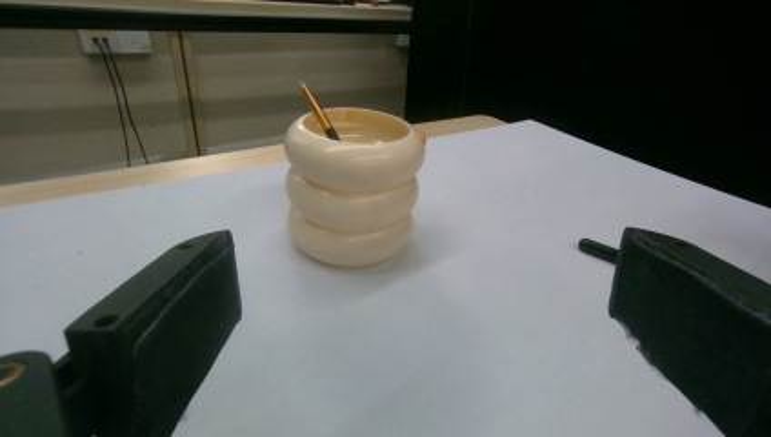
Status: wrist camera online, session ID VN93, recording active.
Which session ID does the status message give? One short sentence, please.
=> The session ID is VN93.
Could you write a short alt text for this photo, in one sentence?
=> A cream ringed pot with a thin brush-like stick in it stands on a white tabletop, seen between two dark gripper jaws.
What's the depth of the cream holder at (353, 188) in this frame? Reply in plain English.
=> 26.3 cm, roughly.
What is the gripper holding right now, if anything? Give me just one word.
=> Nothing
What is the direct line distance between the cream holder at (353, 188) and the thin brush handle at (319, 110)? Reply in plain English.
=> Just about 7.6 cm.
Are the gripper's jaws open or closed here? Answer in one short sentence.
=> The gripper's jaws are open, with a wide gap between them.
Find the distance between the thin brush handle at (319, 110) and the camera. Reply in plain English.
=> Its depth is about 29.6 cm.
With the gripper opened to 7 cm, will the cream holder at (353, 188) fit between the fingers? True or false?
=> false
